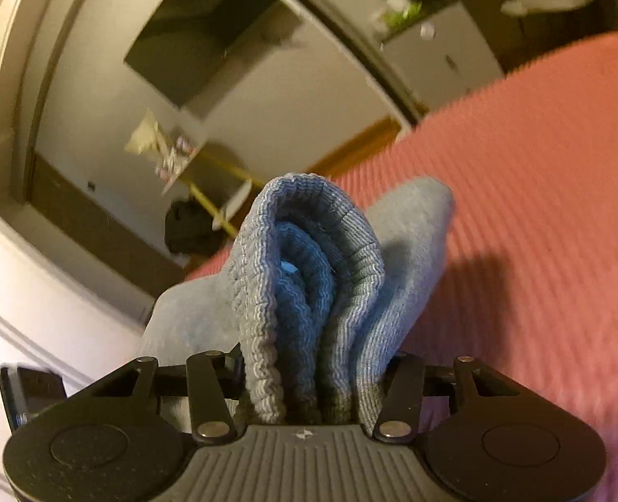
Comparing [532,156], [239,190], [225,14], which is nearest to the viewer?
[532,156]

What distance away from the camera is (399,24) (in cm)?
96.6

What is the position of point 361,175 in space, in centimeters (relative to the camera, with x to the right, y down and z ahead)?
(7.9, -11.5, 45.4)

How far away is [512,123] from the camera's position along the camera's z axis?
0.280 m

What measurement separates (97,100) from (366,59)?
2004 millimetres

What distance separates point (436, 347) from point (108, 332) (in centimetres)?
197.4

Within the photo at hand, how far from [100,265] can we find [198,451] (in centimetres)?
426.8

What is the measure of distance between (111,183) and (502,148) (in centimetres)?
301.9

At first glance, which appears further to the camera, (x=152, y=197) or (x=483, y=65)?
(x=152, y=197)

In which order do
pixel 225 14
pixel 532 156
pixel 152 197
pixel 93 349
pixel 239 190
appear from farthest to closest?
pixel 152 197
pixel 239 190
pixel 93 349
pixel 225 14
pixel 532 156

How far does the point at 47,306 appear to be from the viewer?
1.385 metres

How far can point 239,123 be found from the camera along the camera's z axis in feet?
6.089

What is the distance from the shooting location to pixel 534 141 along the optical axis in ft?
0.798

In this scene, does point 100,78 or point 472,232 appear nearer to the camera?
point 472,232

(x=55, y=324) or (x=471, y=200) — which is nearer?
(x=471, y=200)

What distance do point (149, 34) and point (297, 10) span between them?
96.4 centimetres

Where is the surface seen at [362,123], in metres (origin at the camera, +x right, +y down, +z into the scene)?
(0.322, -0.770, 1.723)

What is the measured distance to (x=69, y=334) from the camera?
1.444 meters

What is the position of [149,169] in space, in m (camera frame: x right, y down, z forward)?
(-1.311, -0.690, 2.231)

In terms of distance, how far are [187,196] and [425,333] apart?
8.007ft

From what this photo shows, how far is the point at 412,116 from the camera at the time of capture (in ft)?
4.505

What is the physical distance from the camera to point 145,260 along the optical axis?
318.6 centimetres

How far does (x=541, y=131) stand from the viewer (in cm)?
24.0
